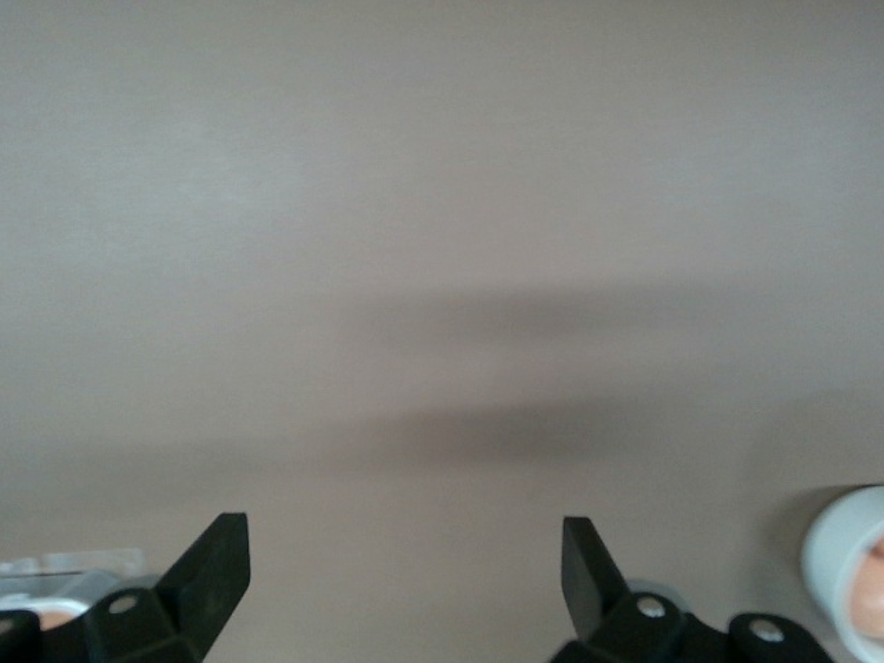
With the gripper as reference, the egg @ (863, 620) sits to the right.
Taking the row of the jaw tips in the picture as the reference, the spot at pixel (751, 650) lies below it.
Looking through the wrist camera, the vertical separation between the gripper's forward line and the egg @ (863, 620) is 5.7 inches down.
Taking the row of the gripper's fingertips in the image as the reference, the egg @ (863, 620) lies below it.
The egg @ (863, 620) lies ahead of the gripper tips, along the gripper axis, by 6.3 inches.
